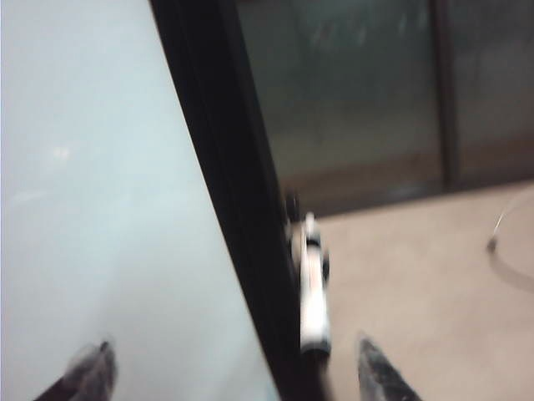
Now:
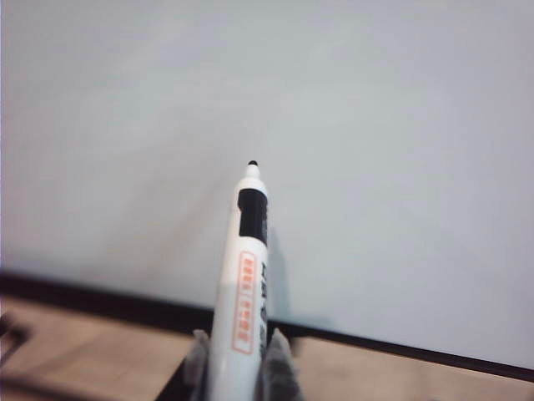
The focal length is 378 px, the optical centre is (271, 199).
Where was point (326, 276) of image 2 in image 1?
out of view
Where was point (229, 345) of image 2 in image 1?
moved
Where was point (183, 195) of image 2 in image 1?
out of view
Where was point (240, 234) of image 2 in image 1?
moved
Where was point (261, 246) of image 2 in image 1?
moved
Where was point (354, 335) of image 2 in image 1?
out of view
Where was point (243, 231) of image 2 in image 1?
moved
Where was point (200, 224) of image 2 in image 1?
out of view
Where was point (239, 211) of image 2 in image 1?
moved
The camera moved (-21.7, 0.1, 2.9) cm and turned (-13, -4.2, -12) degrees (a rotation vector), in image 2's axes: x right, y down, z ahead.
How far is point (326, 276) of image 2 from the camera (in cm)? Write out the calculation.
In image 1: out of view, so can't triangulate
Estimated depth ≈ 32.5 cm
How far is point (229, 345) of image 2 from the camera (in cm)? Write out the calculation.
In image 1: it moved, so can't triangulate
Estimated depth ≈ 9.6 cm
